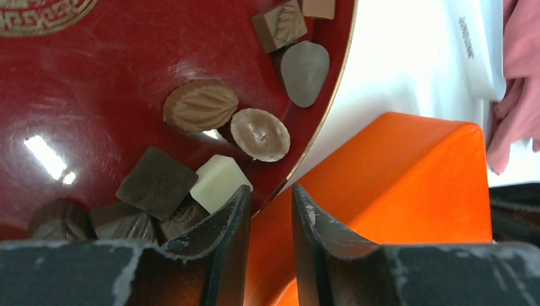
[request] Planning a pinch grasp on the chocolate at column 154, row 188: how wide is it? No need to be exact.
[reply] 3 cm.
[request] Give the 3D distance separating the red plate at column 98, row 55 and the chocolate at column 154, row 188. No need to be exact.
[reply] 6 cm.
